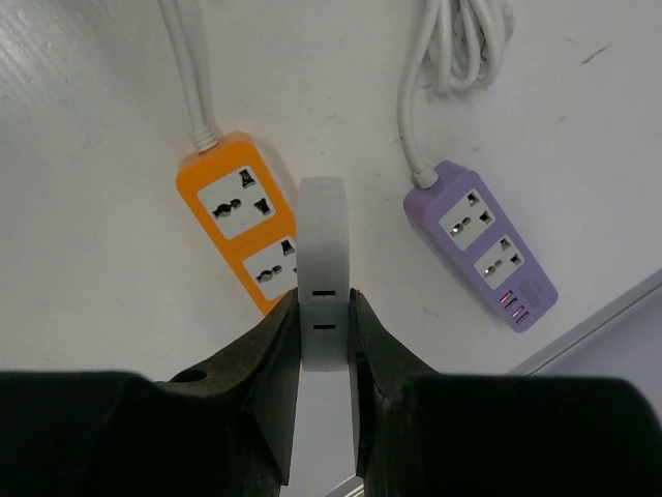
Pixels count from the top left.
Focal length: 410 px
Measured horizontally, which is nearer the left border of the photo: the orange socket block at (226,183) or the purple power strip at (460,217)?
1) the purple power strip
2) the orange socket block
2
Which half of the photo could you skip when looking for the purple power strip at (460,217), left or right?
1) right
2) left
2
